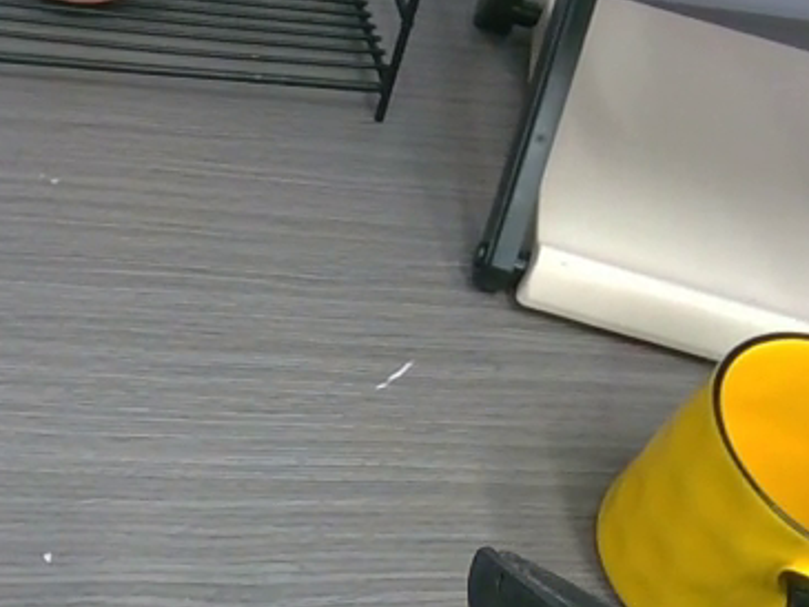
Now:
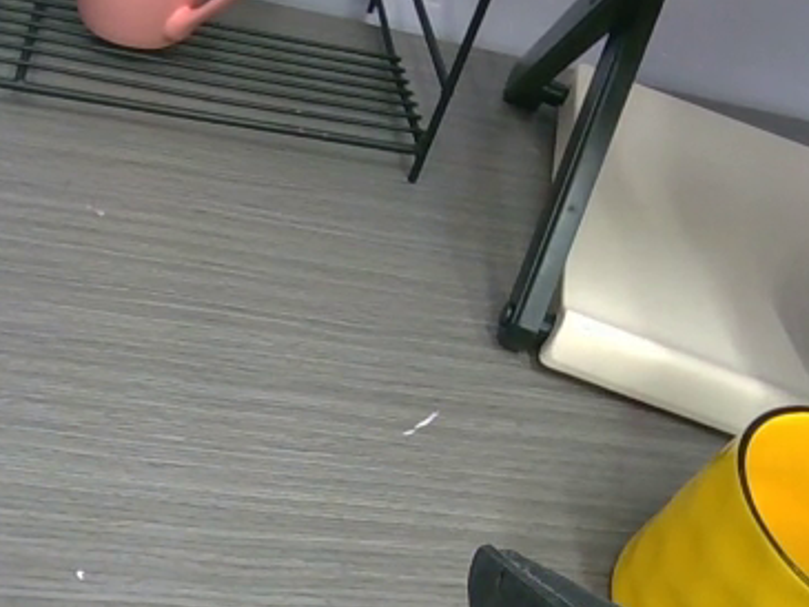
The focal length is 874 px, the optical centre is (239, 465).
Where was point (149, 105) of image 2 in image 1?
[99, 62]
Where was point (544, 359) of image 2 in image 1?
[520, 299]
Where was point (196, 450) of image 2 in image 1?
[161, 421]
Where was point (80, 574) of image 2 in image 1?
[48, 557]
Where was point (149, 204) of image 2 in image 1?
[104, 168]
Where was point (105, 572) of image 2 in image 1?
[73, 553]
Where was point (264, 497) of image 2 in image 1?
[234, 464]
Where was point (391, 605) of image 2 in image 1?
[368, 566]
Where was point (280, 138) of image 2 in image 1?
[239, 86]
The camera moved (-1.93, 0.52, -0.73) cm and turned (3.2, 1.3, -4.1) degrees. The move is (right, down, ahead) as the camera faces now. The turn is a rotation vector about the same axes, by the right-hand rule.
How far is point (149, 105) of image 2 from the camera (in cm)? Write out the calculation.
In image 1: (99, 62)
Lens distortion: small
Corrected for the turn = (99, 62) rotated by (-3.2, -1.3, 4.1) degrees = (109, 109)
Shift in x = 109 - 149 = -40 px
Pixels from centre = 109 - 239 = -130 px
Depth = (focal length * move right - pixels from centre * move ahead) / shift = (874 * (-1.93) - (-130) * (-0.73)) / (-40) = (-1686.82 - 94.9) / (-40) = -1781.72 / (-40) = 44.5 cm
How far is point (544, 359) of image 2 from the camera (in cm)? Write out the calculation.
In image 1: (520, 299)
Lens distortion: small
Corrected for the turn = (520, 299) rotated by (-3.2, -1.3, 4.1) degrees = (505, 369)
Shift in x = 505 - 544 = -39 px
Pixels from centre = 505 - 239 = 266 px
Depth = (focal length * move right - pixels from centre * move ahead) / shift = (874 * (-1.93) - 266 * (-0.73)) / (-39) = (-1686.82 - (-194.18)) / (-39) = -1492.64 / (-39) = 38.3 cm
